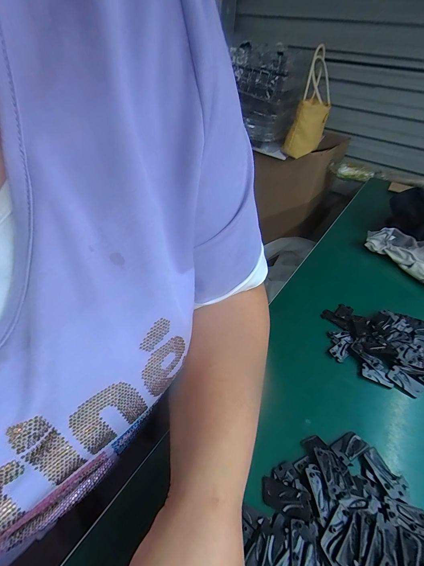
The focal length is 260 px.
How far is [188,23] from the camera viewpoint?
126 millimetres

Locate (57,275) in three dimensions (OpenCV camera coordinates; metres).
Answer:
(-0.078, -0.004, 0.129)

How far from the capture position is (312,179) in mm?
797

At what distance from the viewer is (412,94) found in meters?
0.68

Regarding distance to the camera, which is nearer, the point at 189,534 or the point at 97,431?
the point at 189,534

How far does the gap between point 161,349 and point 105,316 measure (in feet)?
0.15

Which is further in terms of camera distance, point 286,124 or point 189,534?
point 286,124

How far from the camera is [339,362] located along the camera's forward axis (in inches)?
11.45

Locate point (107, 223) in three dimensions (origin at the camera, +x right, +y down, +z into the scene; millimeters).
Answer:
(-55, -32, 135)

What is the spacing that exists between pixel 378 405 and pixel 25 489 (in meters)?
0.29

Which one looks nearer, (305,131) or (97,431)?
(97,431)

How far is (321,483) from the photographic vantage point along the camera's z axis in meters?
0.20

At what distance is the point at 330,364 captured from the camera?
0.29m

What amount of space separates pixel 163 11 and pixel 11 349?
0.18 m

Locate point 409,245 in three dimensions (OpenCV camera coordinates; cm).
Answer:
(32.3, -6.2, 41.9)

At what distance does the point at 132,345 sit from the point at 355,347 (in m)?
0.26

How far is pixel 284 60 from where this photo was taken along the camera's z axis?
25.57 inches

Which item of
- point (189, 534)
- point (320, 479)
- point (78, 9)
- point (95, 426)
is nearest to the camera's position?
point (78, 9)

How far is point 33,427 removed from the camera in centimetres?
13.1

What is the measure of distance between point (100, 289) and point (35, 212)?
0.05 meters

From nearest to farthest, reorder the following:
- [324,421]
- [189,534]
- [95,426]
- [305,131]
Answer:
1. [189,534]
2. [95,426]
3. [324,421]
4. [305,131]

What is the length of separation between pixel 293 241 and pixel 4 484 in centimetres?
91.8

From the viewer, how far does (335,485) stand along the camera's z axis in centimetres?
19.8
